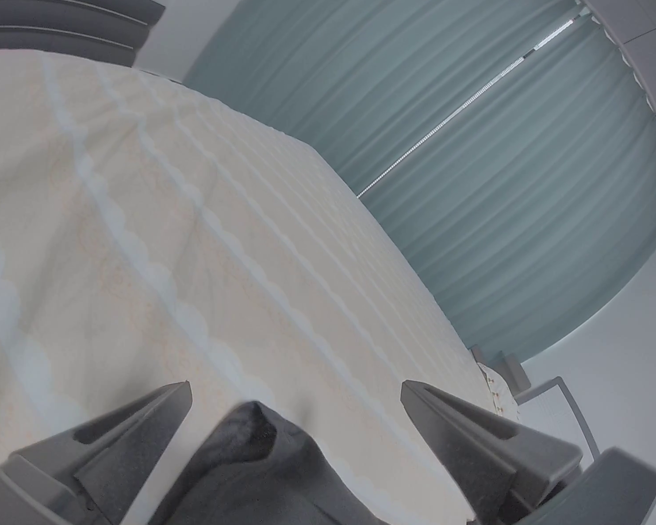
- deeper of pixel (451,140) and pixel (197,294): pixel (451,140)
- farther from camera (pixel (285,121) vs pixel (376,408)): pixel (285,121)
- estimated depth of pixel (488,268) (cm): 129
